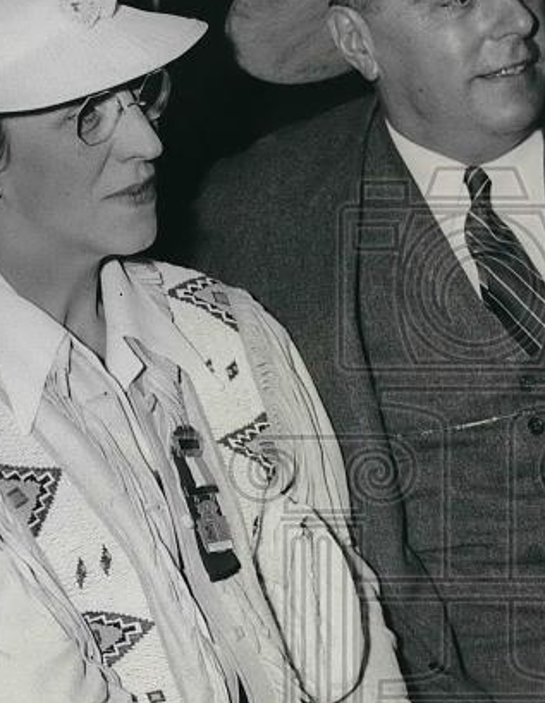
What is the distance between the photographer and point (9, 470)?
1.56m

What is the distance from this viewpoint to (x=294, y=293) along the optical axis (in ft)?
5.50

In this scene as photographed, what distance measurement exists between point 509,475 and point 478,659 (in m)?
0.18

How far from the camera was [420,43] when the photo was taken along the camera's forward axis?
1.67 m

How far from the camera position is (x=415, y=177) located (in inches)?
66.2

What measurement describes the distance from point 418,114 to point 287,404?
0.30m

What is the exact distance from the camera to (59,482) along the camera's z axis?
157 centimetres

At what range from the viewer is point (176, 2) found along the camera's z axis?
167 centimetres

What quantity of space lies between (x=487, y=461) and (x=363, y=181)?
11.6 inches

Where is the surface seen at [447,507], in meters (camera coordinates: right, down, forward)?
(0.17, 0.15, 1.66)

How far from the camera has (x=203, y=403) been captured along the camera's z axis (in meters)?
1.65

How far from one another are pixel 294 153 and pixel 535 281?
10.3 inches

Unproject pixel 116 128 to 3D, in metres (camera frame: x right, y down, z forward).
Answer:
(-0.14, -0.20, 1.61)

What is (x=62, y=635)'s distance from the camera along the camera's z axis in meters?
1.53

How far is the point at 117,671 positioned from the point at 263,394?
298mm

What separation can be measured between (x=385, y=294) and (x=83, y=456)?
33 centimetres

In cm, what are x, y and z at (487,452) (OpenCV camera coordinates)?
(21, 10, 166)

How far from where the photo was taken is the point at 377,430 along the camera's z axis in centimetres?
167
